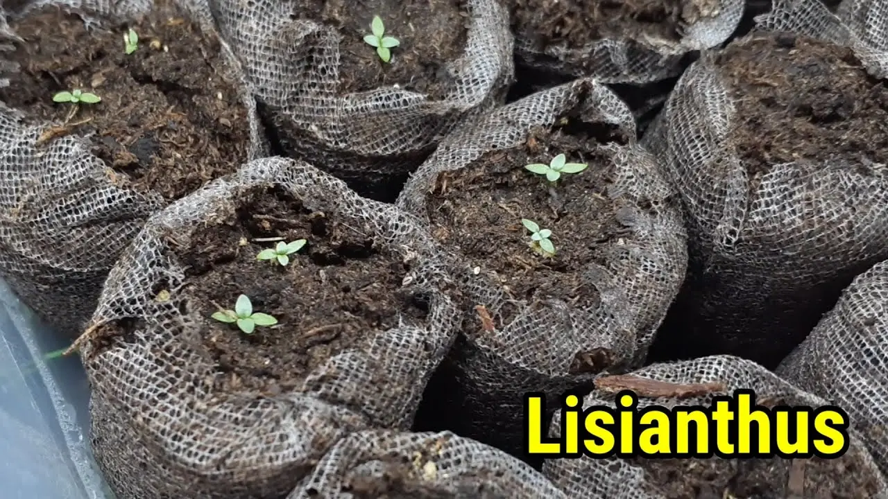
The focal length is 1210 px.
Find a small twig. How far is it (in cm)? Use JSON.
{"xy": [656, 387], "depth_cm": 14.0}
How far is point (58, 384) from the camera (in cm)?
17.7
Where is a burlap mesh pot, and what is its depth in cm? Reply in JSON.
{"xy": [555, 321], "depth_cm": 14.8}
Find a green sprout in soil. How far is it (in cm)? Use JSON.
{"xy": [244, 316], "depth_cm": 13.9}
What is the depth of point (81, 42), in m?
0.17
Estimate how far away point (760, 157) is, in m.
0.16
